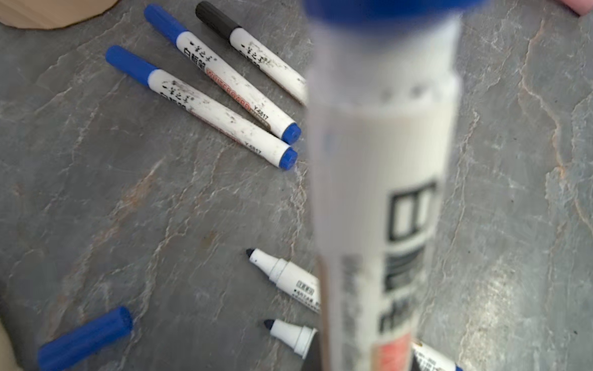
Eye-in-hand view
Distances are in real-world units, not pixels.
Straight-line distance, pixel <203, 206> to pixel <221, 312>: 5.6 centimeters.
Comparing how far pixel <555, 105> and pixel <94, 313> are from the camera, the farther is pixel <555, 105>.
The distance between the lens and pixel <203, 206> is 20.9 centimeters.
Pixel <35, 218> is at a depth of 21.1 centimeters.
